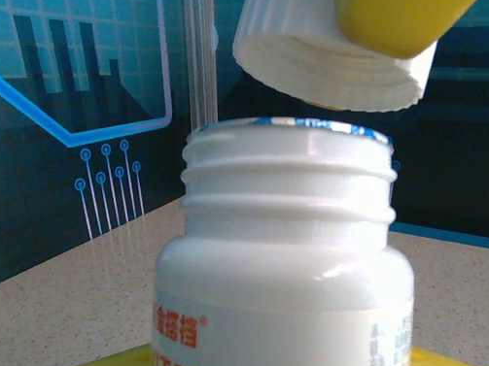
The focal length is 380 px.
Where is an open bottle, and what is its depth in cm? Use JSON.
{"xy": [285, 328], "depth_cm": 4.7}
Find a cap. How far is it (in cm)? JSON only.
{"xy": [329, 56], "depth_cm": 7.3}
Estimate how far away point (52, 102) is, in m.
0.478
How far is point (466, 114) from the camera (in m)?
0.550
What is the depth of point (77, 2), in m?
0.483
